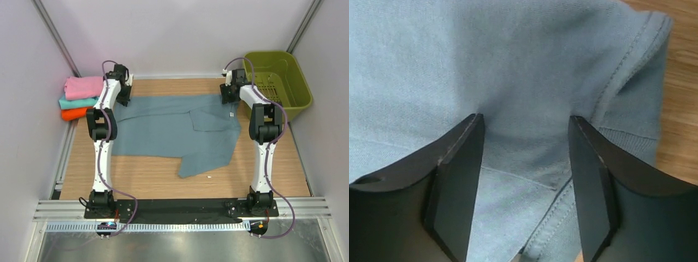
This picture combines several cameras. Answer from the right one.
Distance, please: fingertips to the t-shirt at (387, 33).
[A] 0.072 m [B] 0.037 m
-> [A] 0.072 m
